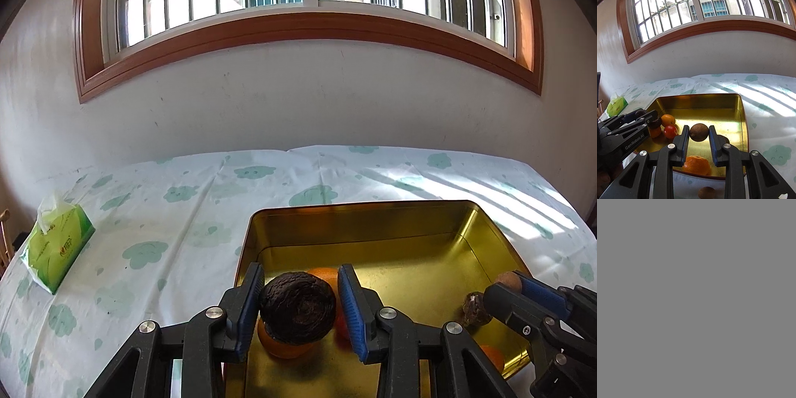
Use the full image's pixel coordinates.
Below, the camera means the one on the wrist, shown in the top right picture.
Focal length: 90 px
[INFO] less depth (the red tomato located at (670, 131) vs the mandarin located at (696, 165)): the mandarin
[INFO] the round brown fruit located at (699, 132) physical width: 24 millimeters
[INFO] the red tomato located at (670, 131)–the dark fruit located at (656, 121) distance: 38 millimeters
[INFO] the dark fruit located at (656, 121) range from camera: 190 millimeters
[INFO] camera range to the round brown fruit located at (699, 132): 110 millimeters
